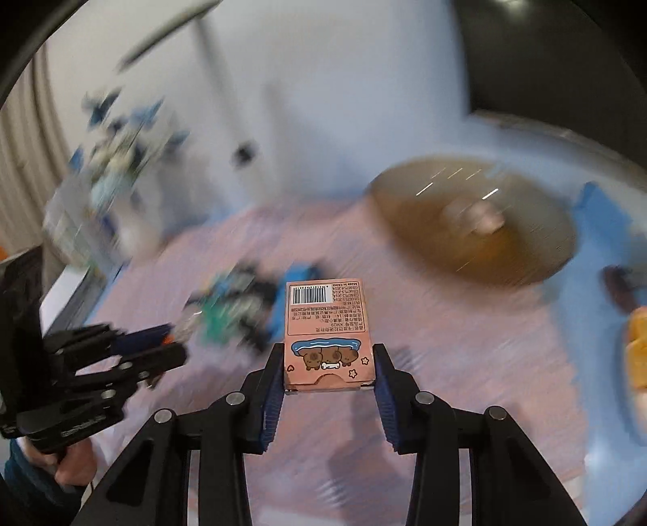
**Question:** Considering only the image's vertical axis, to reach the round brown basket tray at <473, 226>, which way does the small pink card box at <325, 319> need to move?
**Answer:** Up

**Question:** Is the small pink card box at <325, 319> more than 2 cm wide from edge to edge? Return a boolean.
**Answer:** True

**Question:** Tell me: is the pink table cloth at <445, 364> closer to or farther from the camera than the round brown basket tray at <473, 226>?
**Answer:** Closer

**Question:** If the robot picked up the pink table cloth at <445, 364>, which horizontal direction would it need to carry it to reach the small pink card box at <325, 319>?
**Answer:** Left

